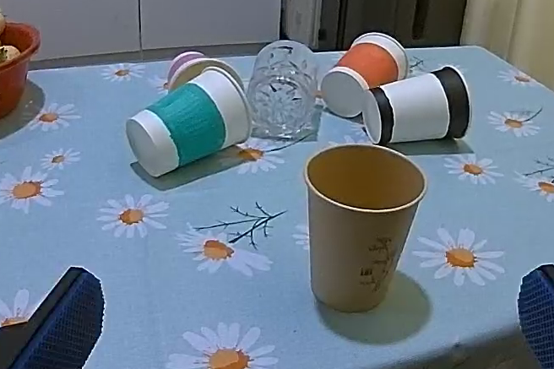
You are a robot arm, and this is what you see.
If this image were projected onto a thin translucent screen, which side of the teal-banded cup at (201, 116) would the brown paper cup at (365, 193) seem to be on, right or left, to someone standing behind the screen? Left.
If a plate must go to the left of both the teal-banded cup at (201, 116) and the brown paper cup at (365, 193) in the image, which one must it go beside, the teal-banded cup at (201, 116) or the brown paper cup at (365, 193)? The teal-banded cup.
